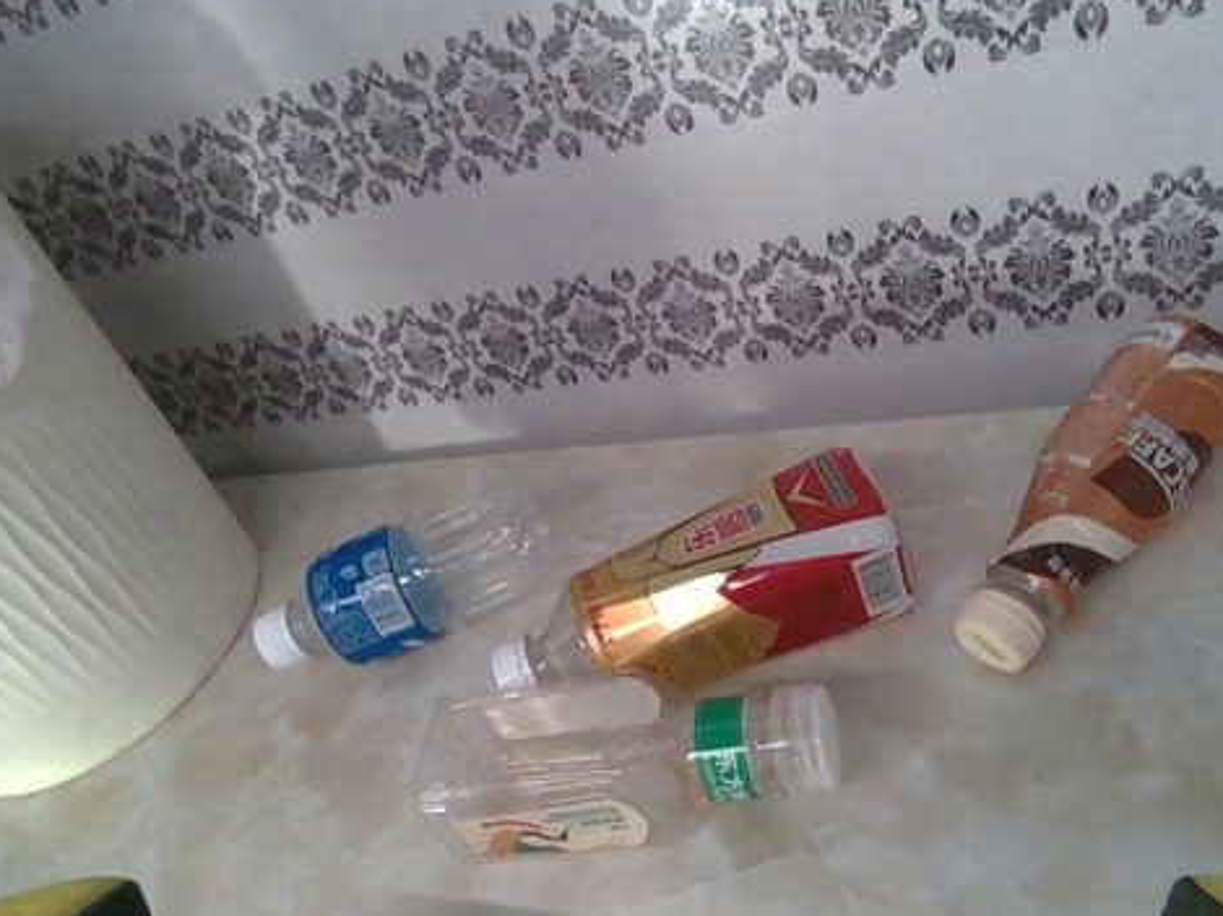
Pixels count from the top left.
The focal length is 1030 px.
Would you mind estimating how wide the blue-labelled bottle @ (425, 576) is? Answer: 0.063m
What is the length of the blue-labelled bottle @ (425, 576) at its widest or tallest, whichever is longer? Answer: 0.164m
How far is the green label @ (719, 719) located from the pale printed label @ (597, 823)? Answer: 0.062m
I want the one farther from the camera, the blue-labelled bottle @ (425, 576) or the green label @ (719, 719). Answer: the blue-labelled bottle
